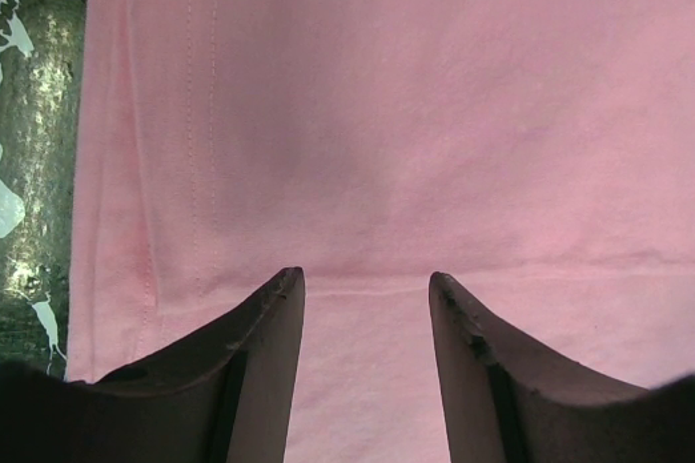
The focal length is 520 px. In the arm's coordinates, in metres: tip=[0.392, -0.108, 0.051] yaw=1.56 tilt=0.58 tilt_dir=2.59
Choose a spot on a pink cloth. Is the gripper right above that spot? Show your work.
Pink cloth: at (526, 95)
Where the gripper would land: (333, 233)
Offset right in the image ≈ 0.072 m
Offset up in the image ≈ 0.046 m
Image right, in the arm's axes = (cos(yaw), sin(yaw)) = (cos(1.56), sin(1.56)) = (0.011, 1.000)
Image up, in the arm's axes = (-sin(yaw), cos(yaw)) = (-1.000, 0.011)
Move = offset right · image right + offset up · image up = 0.072 · (0.011, 1.000) + 0.046 · (-1.000, 0.011) = (-0.045, 0.073) m
Target = tip + move = (0.392, -0.108) + (-0.045, 0.073) = (0.347, -0.035) m
Distance to move = √((-0.045)² + 0.073²) = 0.086 m
Lined up (within 0.02 m)? 0.086 ≥ 0.02, so no
